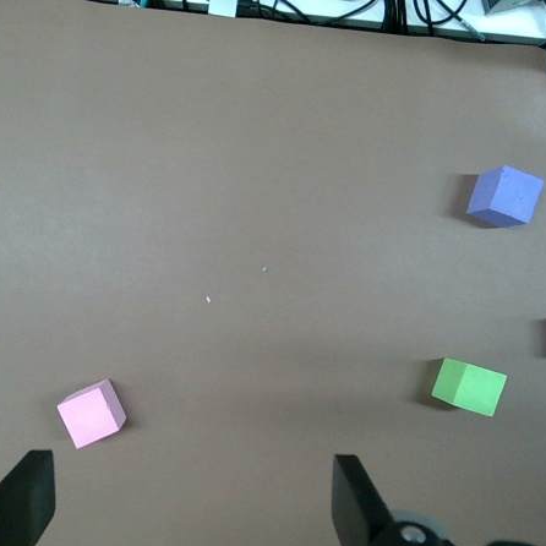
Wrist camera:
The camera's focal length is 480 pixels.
Quick check: width of the pink block at (93, 415)?
A) 0.15 m B) 0.07 m

B

Jaw opening for the purple block at (507, 192)?
A) 0.05 m B) 0.08 m C) 0.03 m D) 0.01 m

B

If I'm looking through this camera, how far away is the pink block at (93, 415)?
A) 0.27 m B) 0.61 m C) 0.41 m

B

How far is the green block at (469, 386) from where the picture was taken?
A) 0.29 m B) 0.63 m

B

how far is it the purple block at (507, 192) to the pink block at (93, 415)
A) 1.12 m B) 0.34 m C) 0.62 m D) 2.01 m

C

